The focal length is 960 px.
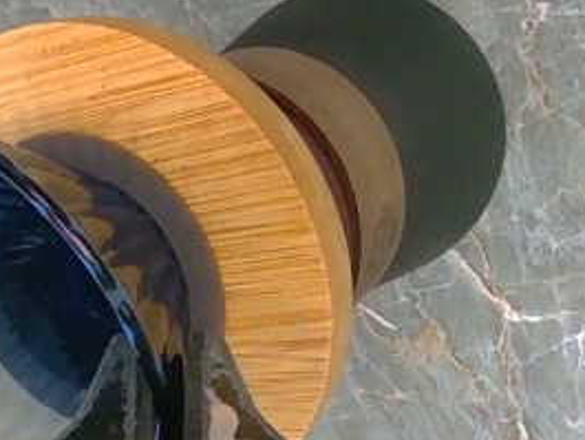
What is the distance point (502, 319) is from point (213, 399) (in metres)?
0.209

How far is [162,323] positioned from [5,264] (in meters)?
0.054

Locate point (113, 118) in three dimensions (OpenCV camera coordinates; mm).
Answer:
(-32, -18, 167)

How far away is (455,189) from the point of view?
27.3 cm

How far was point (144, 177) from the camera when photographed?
0.168m

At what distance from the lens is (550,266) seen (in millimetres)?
295

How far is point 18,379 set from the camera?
0.622 feet

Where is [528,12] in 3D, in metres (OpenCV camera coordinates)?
(0.065, -0.058, 0.276)

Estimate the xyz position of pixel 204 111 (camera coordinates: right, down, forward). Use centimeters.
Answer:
(-1.5, -1.8, 16.1)

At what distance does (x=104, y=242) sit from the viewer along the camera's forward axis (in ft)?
0.488

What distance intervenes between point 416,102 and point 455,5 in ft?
0.143

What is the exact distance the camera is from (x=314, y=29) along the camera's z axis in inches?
10.66

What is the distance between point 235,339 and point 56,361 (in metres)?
0.045

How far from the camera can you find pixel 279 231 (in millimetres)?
163

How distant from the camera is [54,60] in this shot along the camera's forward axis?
0.554ft

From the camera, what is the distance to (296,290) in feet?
0.541

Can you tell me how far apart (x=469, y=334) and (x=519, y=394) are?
2.4cm

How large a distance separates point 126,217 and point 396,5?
0.478ft
